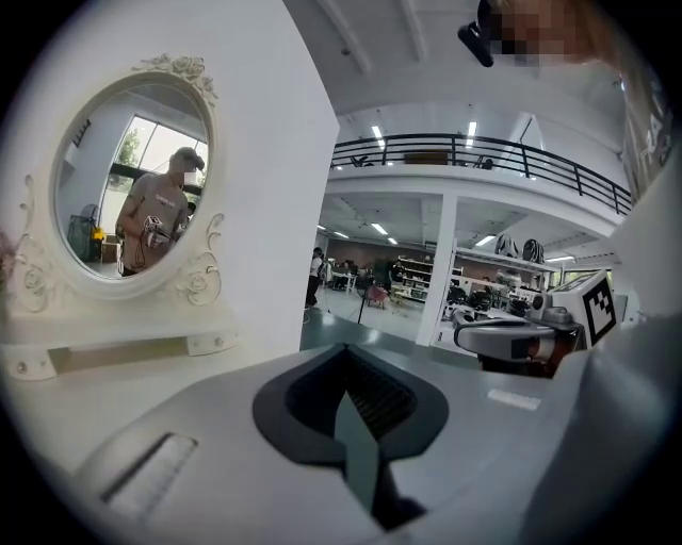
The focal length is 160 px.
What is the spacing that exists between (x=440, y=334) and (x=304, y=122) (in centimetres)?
361.4

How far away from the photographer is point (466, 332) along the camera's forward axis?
0.441 ft

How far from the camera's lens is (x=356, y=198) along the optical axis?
333.3 cm

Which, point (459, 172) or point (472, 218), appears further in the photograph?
point (472, 218)

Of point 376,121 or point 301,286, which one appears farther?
point 376,121

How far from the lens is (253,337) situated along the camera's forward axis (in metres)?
0.653

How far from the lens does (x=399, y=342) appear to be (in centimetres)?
228.3

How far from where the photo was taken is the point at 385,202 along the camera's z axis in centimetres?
330.5

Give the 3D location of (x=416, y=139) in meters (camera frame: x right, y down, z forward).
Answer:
(1.438, -2.513, 2.448)

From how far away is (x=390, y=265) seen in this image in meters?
4.947

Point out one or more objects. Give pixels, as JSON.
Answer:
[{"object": "tabletop", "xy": [159, 372]}]

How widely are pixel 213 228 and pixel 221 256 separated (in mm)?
95

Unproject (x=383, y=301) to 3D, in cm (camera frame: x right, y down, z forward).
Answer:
(128.8, 100.4, 486.3)

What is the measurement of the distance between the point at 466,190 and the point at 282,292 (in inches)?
108.99

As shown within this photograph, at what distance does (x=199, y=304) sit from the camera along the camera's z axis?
406 mm

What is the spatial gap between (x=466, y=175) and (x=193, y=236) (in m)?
3.013

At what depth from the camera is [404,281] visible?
4.925m

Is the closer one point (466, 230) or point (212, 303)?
point (212, 303)
